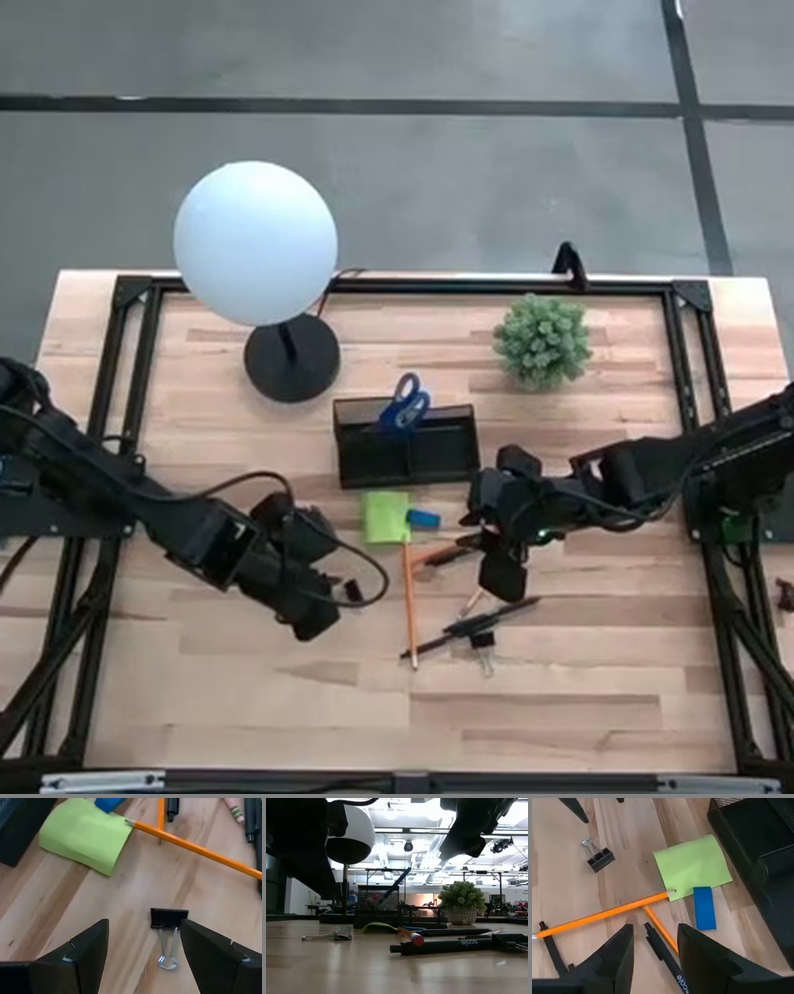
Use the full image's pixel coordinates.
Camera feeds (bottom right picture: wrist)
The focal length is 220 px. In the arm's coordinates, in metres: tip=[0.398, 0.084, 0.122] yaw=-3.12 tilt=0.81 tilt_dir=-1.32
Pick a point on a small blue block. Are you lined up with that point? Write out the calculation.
Small blue block: at (704, 908)
Spot straight below the gripper: (677, 963)
Offset right in the picture: about 0.033 m
Offset up in the picture: about 0.056 m
Picture right, in the arm's axes = (cos(yaw), sin(yaw)) = (cos(-3.12), sin(-3.12)) = (-1.000, -0.022)
Picture up, in the arm's axes = (-sin(yaw), cos(yaw)) = (0.022, -1.000)
Move = offset right * picture right + offset up * picture up = 0.033 * (-1.000, -0.022) + 0.056 * (0.022, -1.000) = (-0.032, -0.057) m
New position = tip + move = (0.398, 0.084) + (-0.032, -0.057) = (0.366, 0.027) m
Length of the move = sqrt((-0.032)^2 + (-0.057)^2) = 0.065 m
Lined up (within 0.02 m)? 0.065 >= 0.02, so no
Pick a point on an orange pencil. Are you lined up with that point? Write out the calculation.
Orange pencil: at (601, 916)
Spot straight below the gripper: (677, 963)
Offset right in the picture: about -0.081 m
Offset up in the picture: about 0.053 m
Picture right, in the arm's axes = (cos(yaw), sin(yaw)) = (cos(-3.12), sin(-3.12)) = (-1.000, -0.022)
Picture up, in the arm's axes = (-sin(yaw), cos(yaw)) = (0.022, -1.000)
Move = offset right * picture right + offset up * picture up = -0.081 * (-1.000, -0.022) + 0.053 * (0.022, -1.000) = (0.082, -0.051) m
New position = tip + move = (0.398, 0.084) + (0.082, -0.051) = (0.480, 0.033) m
Length of the move = sqrt(0.082^2 + (-0.051)^2) = 0.097 m
Lined up (within 0.02 m)? 0.097 >= 0.02, so no
